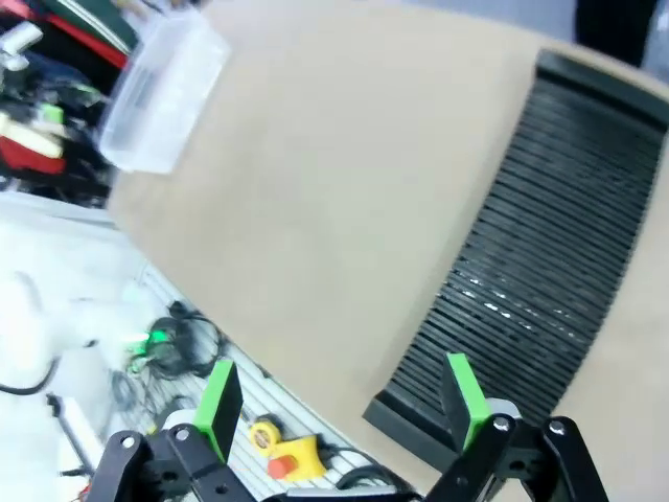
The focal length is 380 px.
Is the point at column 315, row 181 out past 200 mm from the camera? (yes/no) Yes
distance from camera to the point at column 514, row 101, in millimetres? 388 mm
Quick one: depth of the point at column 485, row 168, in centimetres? 39.9 cm
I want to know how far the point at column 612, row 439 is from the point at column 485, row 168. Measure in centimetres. 32.6 cm
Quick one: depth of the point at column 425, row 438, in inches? 14.1 in
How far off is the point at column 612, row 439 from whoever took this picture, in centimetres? 26.9 cm
